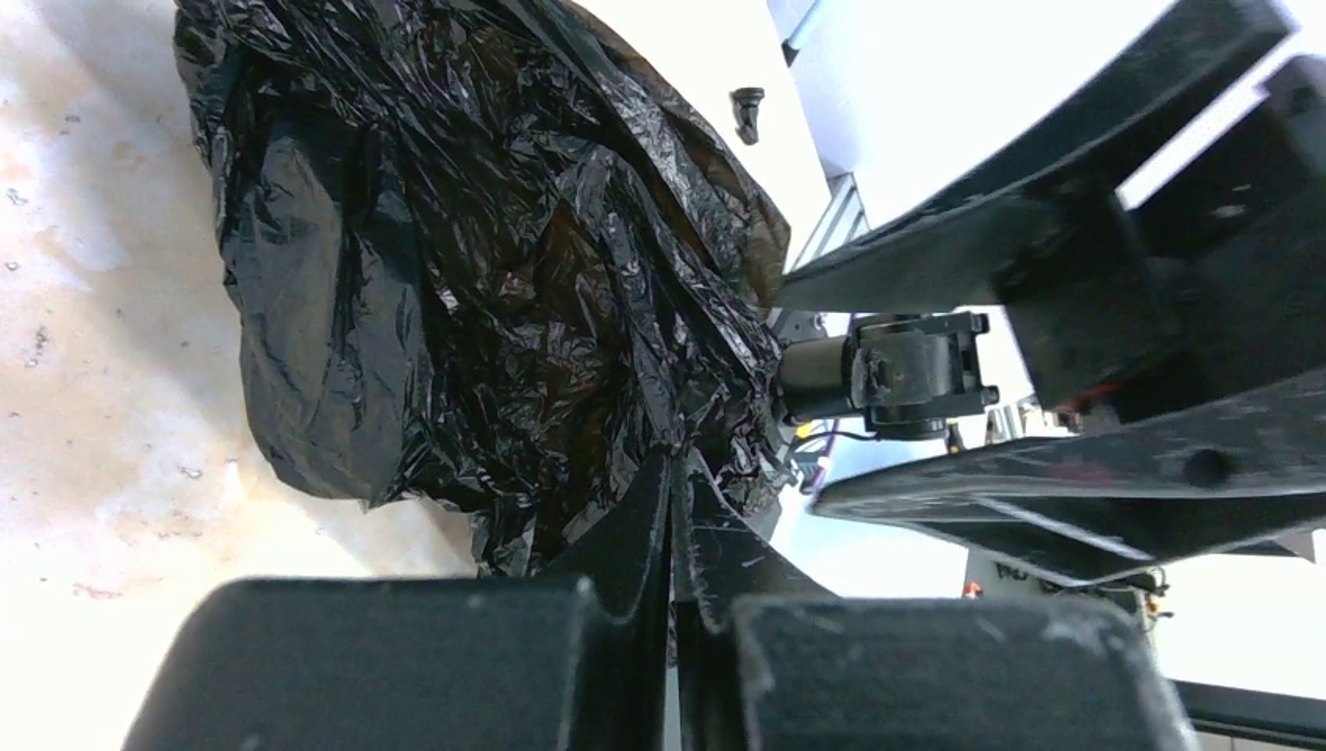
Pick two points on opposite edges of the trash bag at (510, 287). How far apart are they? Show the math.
Physical size ≈ 14.0 cm
Endpoints: (227, 287), (774, 287)
Apparent size = 774 - 227 = 547 px
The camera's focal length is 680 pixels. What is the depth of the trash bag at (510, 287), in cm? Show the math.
Depth = focal length × physical size / apparent size = 680 × 14.0 / 547 = 17.4 cm
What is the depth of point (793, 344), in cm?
51.8
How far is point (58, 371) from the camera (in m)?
0.18
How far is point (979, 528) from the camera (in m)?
0.18
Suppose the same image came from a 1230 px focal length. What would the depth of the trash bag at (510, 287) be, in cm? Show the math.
Depth = focal length × physical size / apparent size = 1230 × 14.0 / 547 = 31.5 cm
